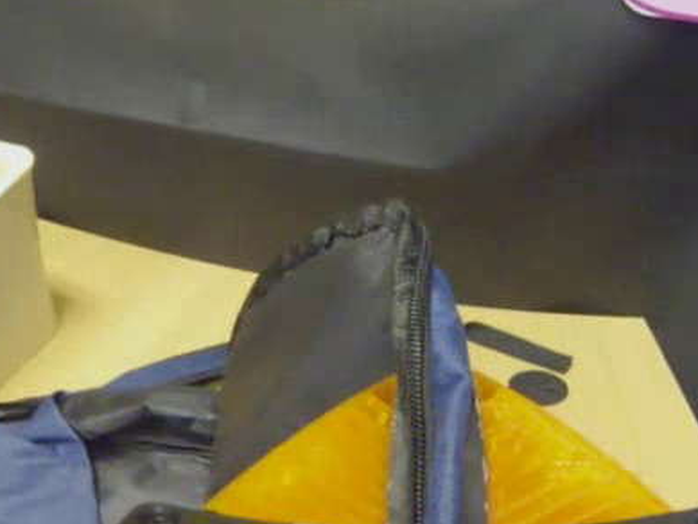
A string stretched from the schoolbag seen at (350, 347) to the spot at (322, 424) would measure 4.2 centimeters.
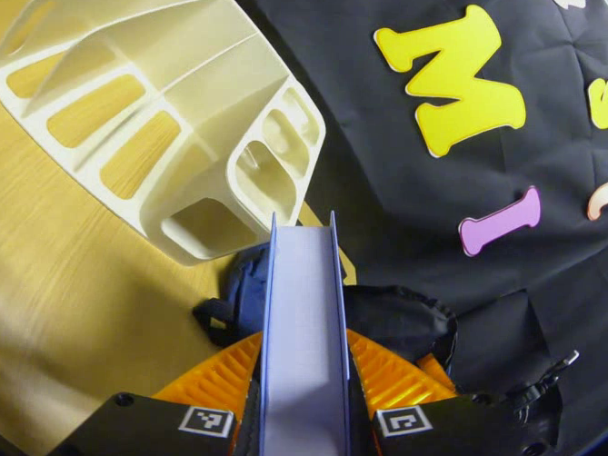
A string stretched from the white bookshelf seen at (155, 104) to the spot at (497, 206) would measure 79.1 centimeters.
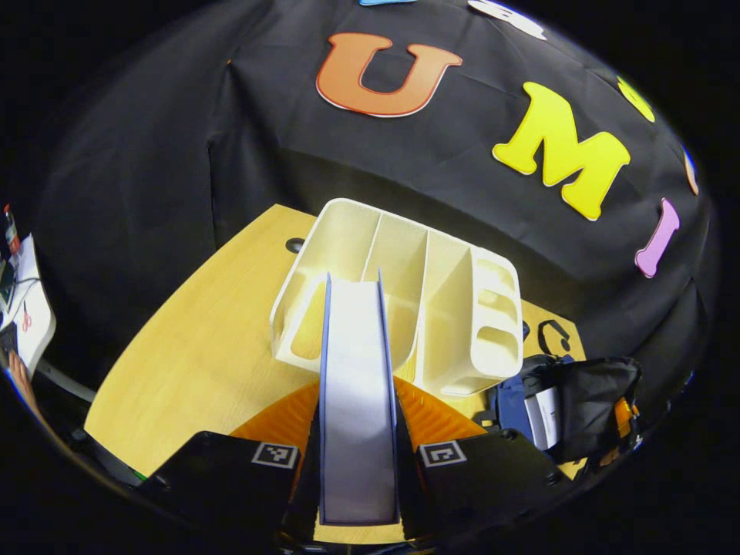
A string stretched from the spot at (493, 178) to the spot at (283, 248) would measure 49.4 centimeters.
